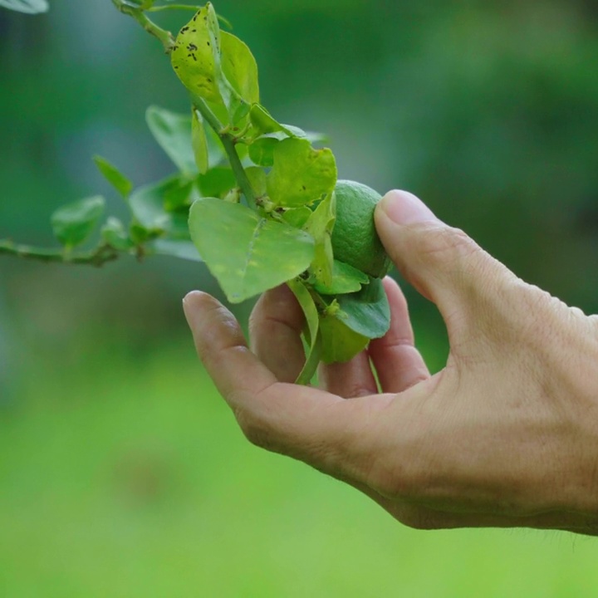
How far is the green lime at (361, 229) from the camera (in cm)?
149.2
